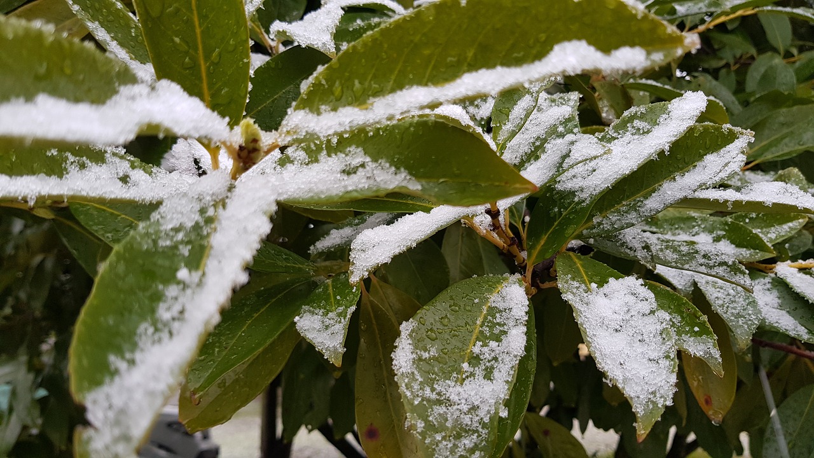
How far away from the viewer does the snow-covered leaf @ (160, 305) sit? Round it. 17 centimeters.
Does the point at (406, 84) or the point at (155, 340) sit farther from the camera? The point at (406, 84).
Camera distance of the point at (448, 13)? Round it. 20 centimeters.
